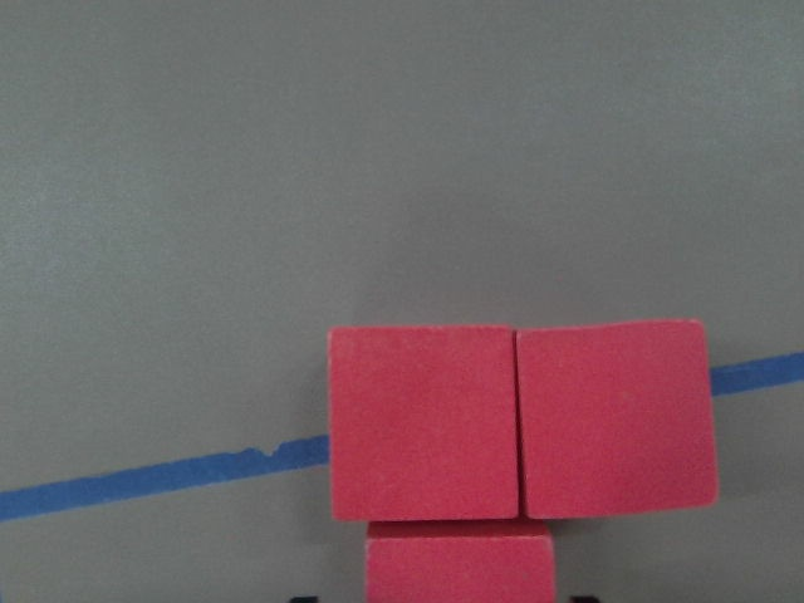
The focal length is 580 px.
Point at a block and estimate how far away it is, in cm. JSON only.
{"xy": [422, 396], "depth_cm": 15.3}
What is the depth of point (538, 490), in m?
0.151
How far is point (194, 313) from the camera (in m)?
0.202
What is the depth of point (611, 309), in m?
0.203
